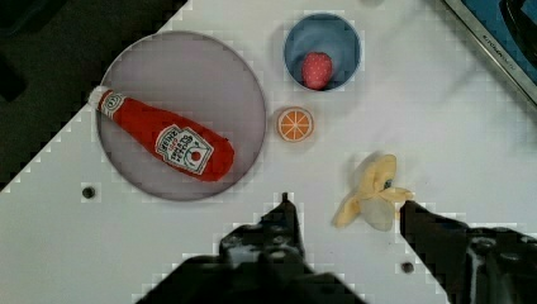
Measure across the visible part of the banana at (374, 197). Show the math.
Real size: about 6.7 cm
Edges: (356, 185), (394, 212)
Size in the image = sqrt((394 - 356)^2 + (212 - 185)^2) = 47 px
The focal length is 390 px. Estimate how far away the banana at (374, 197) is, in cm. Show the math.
Depth = focal length * real size / size in the image = 390 * 6.7 / 47 = 55.6 cm
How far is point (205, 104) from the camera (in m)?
0.585
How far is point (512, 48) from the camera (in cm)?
54.8
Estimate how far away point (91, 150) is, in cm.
58.4
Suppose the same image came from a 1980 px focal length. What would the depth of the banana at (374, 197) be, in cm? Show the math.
Depth = focal length * real size / size in the image = 1980 * 6.7 / 47 = 282.3 cm
